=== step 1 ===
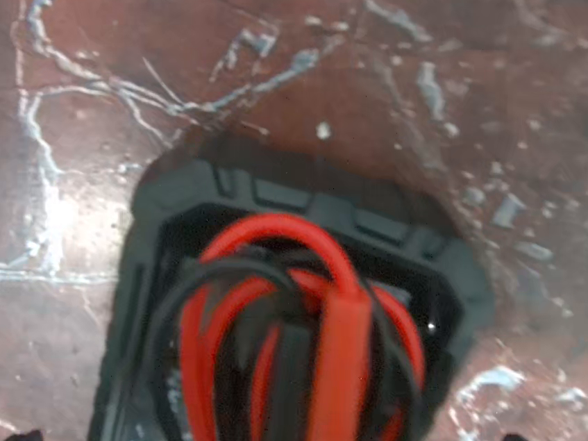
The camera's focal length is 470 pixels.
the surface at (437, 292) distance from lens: 3.2 inches.
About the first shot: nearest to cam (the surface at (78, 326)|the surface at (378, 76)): The surface at (378, 76).
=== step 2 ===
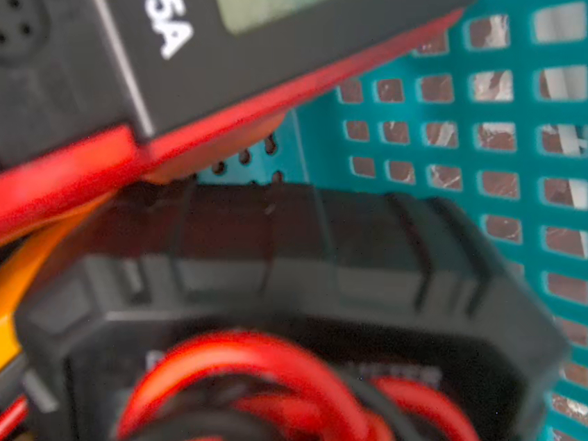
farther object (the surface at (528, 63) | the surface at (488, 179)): The surface at (488, 179).
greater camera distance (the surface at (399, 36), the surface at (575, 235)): The surface at (575, 235).
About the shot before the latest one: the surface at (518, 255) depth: 4.4 inches.
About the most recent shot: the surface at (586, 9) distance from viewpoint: 3.3 inches.
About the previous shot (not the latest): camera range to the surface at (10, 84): 3.7 inches.
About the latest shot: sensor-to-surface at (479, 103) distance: 4.2 inches.
